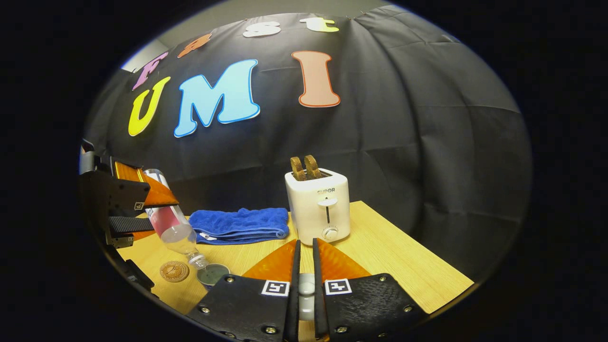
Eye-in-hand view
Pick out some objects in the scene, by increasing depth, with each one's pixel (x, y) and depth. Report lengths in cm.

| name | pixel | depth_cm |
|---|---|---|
| white toaster | [319, 208] | 28.3 |
| blue towel | [244, 226] | 37.4 |
| blue letter | [234, 85] | 40.8 |
| orange letter | [318, 92] | 47.0 |

